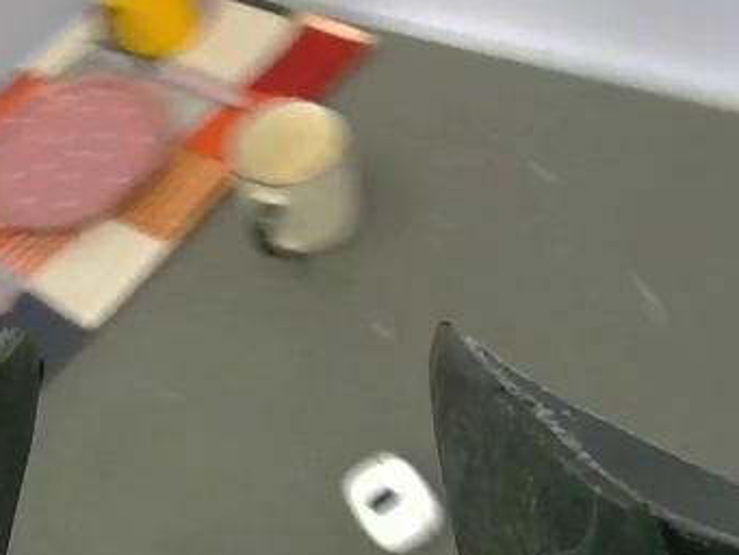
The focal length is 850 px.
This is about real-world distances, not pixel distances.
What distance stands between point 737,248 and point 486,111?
224 millimetres

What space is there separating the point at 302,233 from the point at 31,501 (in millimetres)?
270

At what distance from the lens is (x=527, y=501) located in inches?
4.08

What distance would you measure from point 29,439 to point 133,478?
0.455 meters

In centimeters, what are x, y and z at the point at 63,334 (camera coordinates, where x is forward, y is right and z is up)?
(64.1, -23.8, -4.5)

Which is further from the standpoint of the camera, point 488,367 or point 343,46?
point 343,46

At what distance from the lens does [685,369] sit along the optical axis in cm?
56.8

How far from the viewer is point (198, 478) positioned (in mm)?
561

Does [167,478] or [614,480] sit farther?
[167,478]

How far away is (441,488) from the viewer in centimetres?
54.0

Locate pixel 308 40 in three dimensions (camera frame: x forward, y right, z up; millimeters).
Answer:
(806, -59, 228)

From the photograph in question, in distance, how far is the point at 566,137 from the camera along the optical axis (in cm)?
70.0

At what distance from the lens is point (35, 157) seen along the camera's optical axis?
2.481ft

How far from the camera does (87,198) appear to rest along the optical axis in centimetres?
71.2

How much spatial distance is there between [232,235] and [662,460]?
60.5 cm

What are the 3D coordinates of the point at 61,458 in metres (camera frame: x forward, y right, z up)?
(0.580, -0.216, -0.127)

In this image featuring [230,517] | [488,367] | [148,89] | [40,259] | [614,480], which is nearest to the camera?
[614,480]

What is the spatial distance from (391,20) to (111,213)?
0.329m

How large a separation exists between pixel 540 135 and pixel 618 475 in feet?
2.090

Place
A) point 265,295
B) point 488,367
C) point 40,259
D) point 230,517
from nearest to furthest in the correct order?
1. point 488,367
2. point 230,517
3. point 265,295
4. point 40,259

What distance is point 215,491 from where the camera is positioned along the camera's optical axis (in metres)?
0.553

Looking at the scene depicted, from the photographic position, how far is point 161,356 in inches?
24.44

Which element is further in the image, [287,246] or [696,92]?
[696,92]
